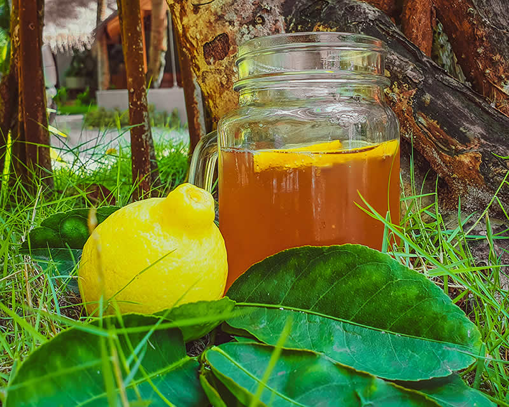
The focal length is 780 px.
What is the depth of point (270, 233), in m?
0.347
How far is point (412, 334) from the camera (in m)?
0.285
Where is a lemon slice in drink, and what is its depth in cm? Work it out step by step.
Location: (319, 155)
Edge pixels: (254, 160), (397, 147)
Span in the image = √((397 - 254)² + (160 - 147)²) = 144 px
Physical span ≈ 6.3 cm
Depth = focal length × physical span / span in the image = 780 × 6.3 / 144 = 34.1 cm
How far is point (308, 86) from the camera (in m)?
0.356
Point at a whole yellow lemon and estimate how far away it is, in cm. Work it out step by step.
Location: (156, 255)
Edge pixels: (79, 285), (218, 229)
Span in the image = √((218 - 79)² + (285 - 229)²) = 150 px
Physical span ≈ 5.9 cm
Depth = focal length × physical span / span in the image = 780 × 5.9 / 150 = 30.7 cm
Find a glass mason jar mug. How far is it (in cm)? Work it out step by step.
Location: (304, 147)
Edge pixels: (228, 286), (342, 34)
Span in the image = √((342 - 228)² + (286 - 34)²) = 277 px
Physical span ≈ 12.5 cm
Depth = focal length × physical span / span in the image = 780 × 12.5 / 277 = 35.2 cm
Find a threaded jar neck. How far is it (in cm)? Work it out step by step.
Location: (311, 60)
Edge pixels: (236, 62), (383, 58)
Span in the image = √((383 - 236)² + (62 - 58)²) = 147 px
Physical span ≈ 6.6 cm
Depth = focal length × physical span / span in the image = 780 × 6.6 / 147 = 35.0 cm
